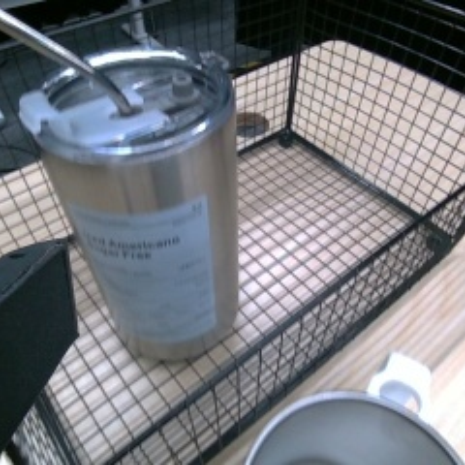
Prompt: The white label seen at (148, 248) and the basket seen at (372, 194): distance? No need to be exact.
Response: 26 cm.

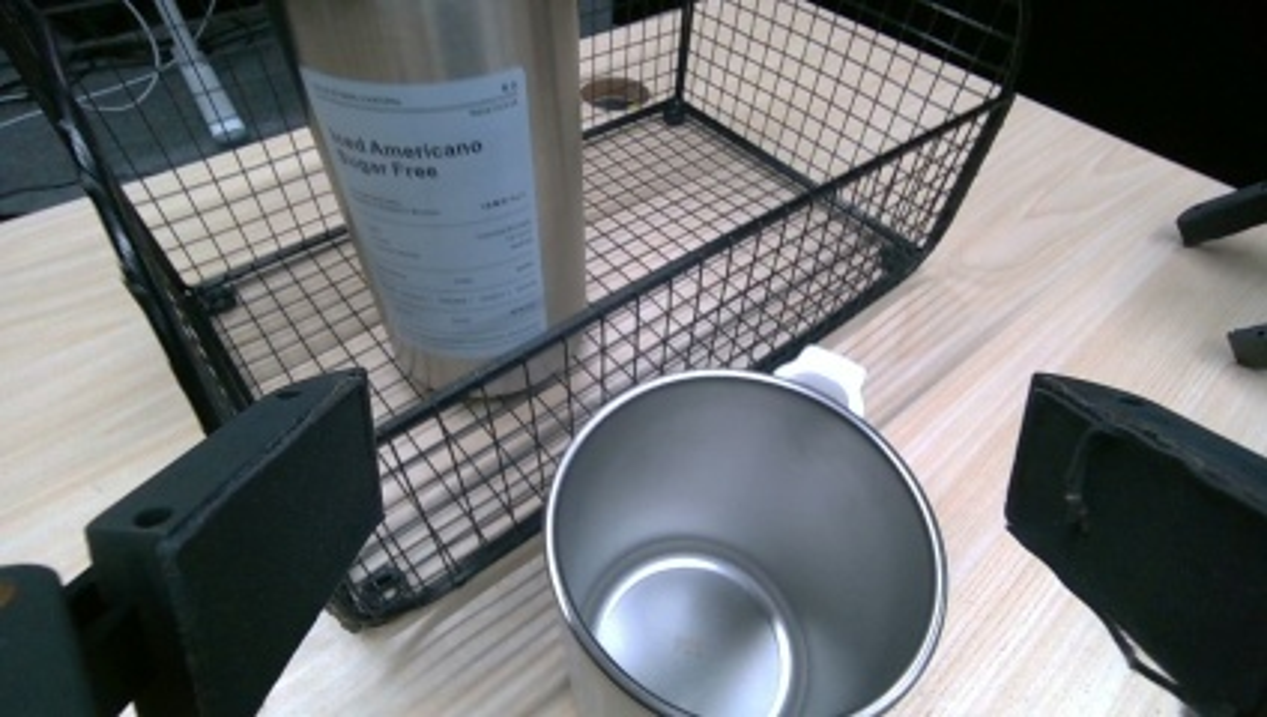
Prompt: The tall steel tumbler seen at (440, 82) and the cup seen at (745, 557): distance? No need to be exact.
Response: 18 cm.

